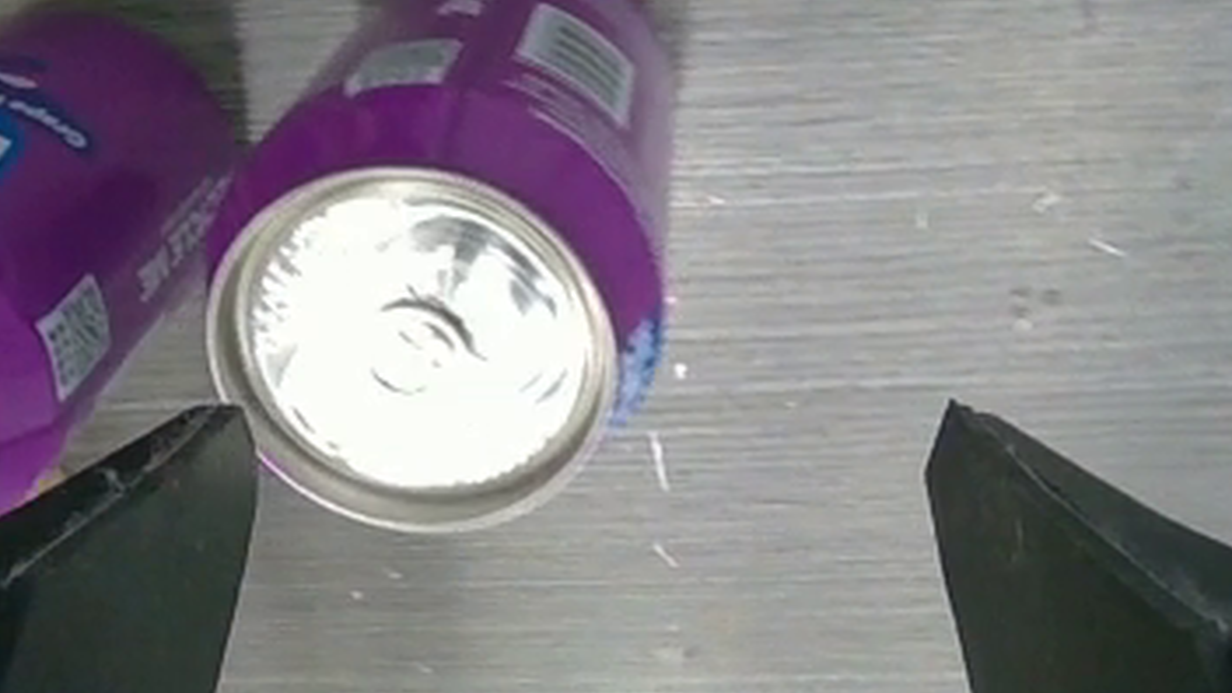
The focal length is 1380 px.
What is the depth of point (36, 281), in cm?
20.3
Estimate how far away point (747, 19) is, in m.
0.274
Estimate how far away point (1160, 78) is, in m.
0.274
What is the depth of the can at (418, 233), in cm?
18.3
